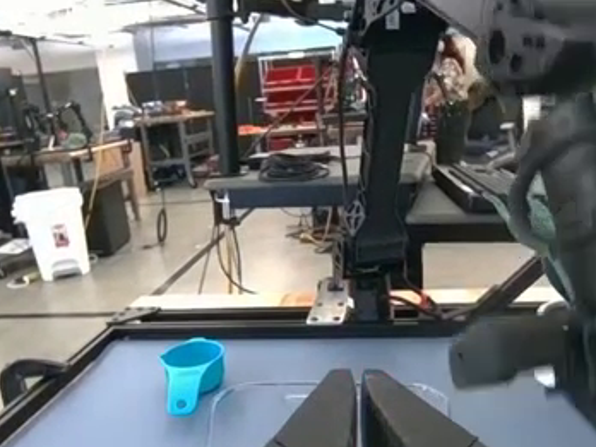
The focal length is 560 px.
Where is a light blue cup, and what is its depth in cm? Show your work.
Position in the image: (204, 374)
Opposite edges: (167, 379), (223, 372)
Size in pixels = sqrt((223 - 167)^2 + (379 - 372)^2) = 56 px
Real size ≈ 6.9 cm
Depth = focal length * real size / size in pixels = 560 * 6.9 / 56 = 69.0 cm
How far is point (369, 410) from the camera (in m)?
0.089
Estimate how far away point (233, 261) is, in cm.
167.7
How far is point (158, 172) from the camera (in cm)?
547.4
